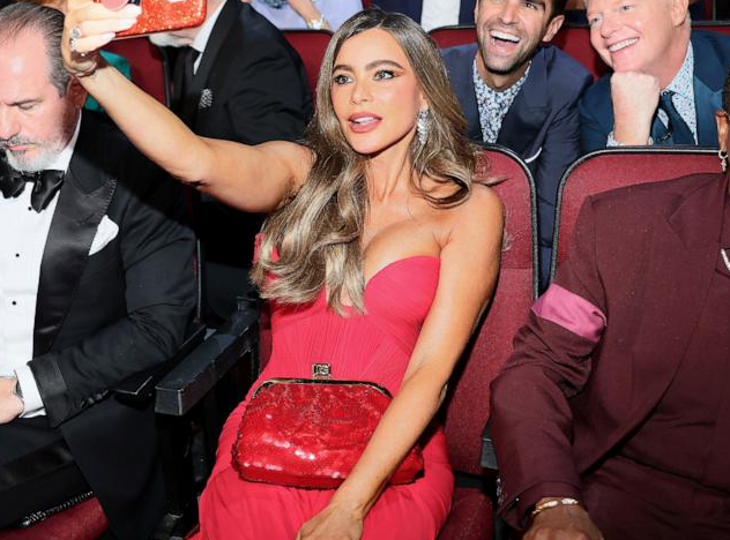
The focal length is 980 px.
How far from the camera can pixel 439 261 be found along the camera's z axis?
1.90 meters

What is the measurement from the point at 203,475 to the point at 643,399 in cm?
123

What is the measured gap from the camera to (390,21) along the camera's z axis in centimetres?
194

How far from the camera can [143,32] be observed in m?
1.37

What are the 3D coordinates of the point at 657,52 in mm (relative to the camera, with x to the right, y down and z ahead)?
(710, -527, 2356)

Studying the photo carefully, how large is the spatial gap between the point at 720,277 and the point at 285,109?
1460mm

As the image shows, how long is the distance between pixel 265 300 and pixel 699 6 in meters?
2.32

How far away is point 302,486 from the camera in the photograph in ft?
5.60

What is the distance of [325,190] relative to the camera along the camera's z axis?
1.98 meters

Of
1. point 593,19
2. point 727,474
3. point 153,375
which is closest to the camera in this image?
point 727,474

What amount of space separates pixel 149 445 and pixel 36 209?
1.81 feet

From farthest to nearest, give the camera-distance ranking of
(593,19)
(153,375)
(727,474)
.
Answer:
1. (593,19)
2. (153,375)
3. (727,474)

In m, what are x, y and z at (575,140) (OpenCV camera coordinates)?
(0.53, -0.33, 2.46)

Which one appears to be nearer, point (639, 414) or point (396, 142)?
point (639, 414)

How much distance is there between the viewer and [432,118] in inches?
78.9

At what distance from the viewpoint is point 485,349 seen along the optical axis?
1.95m

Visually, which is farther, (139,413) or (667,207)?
(139,413)

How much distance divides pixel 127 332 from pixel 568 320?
0.90 metres

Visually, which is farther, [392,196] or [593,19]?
[593,19]

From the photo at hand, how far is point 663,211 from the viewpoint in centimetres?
169

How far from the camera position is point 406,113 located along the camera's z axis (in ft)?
6.41

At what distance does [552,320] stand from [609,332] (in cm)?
10

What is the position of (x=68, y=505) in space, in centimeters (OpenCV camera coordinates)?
(-58, 46, 197)
